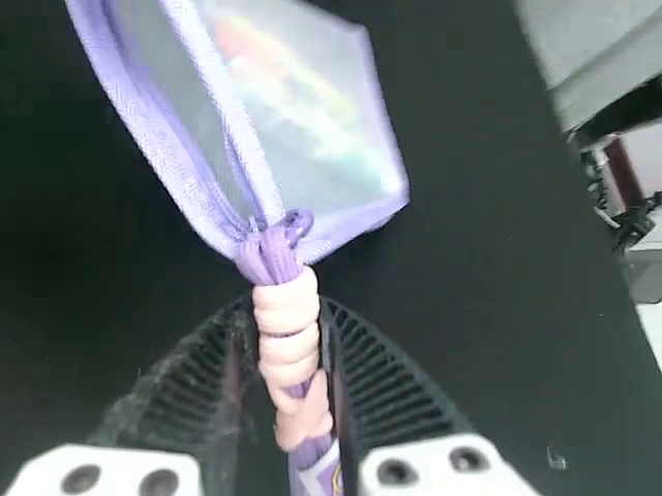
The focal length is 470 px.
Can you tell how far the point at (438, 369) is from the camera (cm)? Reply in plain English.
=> Somewhere near 32.7 centimetres.
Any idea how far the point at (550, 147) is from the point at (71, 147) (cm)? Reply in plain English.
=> Roughly 35.6 centimetres in a straight line.
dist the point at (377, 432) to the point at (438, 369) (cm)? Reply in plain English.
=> Looks like 25.0 centimetres.
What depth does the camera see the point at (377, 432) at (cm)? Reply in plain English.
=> Its depth is about 8.9 centimetres.
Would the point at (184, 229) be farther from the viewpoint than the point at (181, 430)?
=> yes
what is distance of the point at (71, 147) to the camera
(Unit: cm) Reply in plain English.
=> It's roughly 24.8 centimetres from the lens.
